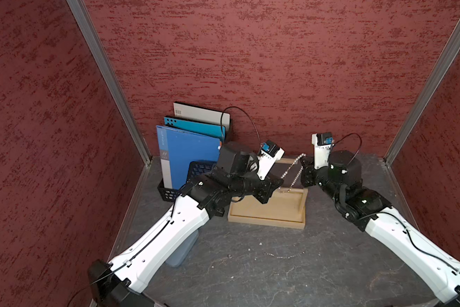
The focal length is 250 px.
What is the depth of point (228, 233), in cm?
97.8
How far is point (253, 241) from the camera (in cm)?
95.9
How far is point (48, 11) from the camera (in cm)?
67.7
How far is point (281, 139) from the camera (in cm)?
118.4
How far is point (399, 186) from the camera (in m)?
1.197
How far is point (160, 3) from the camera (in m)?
0.766
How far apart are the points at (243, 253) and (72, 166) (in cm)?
61.8
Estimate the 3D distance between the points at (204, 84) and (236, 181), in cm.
55.9
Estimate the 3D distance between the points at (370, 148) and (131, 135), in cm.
111.2
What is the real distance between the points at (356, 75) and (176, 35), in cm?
65.2
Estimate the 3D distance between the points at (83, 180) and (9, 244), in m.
0.278
